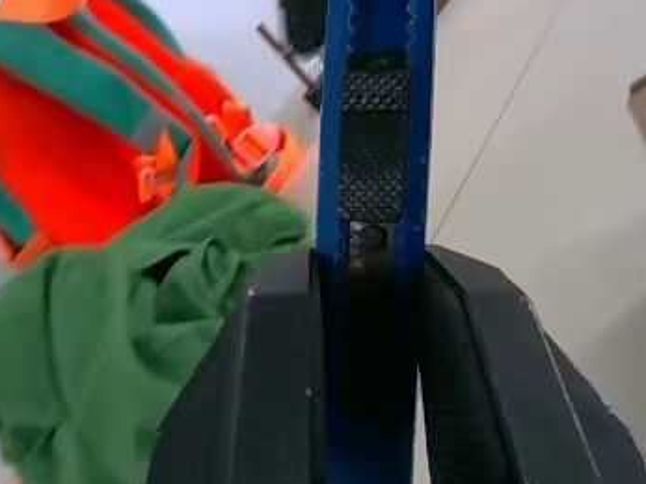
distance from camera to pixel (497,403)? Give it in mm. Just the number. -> 65
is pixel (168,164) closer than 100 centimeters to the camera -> yes
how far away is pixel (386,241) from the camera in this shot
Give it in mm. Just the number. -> 90
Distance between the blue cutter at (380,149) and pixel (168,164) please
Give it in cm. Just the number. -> 50
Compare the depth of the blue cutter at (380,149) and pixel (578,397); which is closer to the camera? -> pixel (578,397)
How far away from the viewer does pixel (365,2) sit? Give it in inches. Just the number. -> 4
